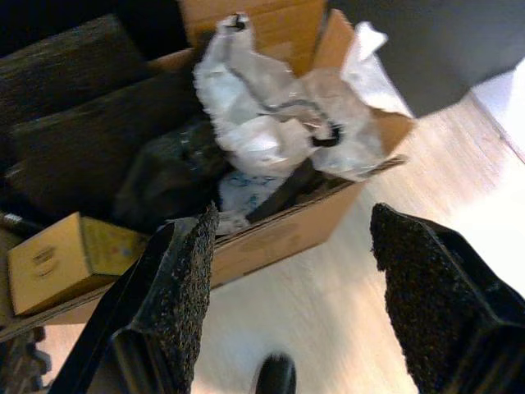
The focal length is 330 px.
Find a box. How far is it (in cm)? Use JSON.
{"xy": [80, 254], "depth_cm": 34.4}
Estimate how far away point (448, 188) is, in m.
0.708
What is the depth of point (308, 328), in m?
0.623
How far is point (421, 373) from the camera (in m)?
0.076
